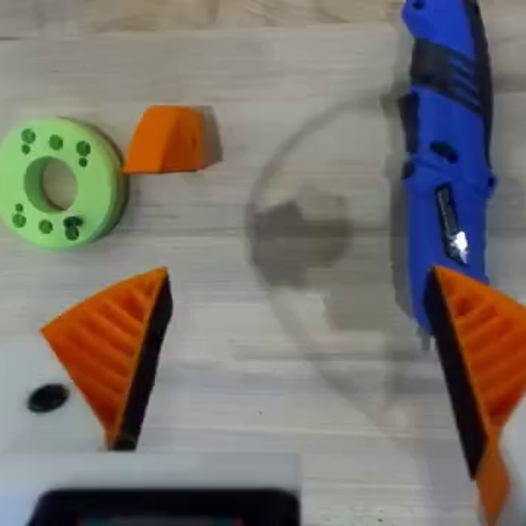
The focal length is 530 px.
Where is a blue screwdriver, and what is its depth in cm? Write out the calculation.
Pixel: (447, 132)
Opposite edges: (403, 166), (489, 164)
Size in pixels = √((489 - 403)² + (166 - 164)²) = 86 px
Actual size ≈ 5.0 cm
Distance = focal length · actual size / size in pixels = 530 · 5.0 / 86 = 30.8 cm
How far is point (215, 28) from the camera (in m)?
0.349
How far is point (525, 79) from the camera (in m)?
0.335
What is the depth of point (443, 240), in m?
0.315
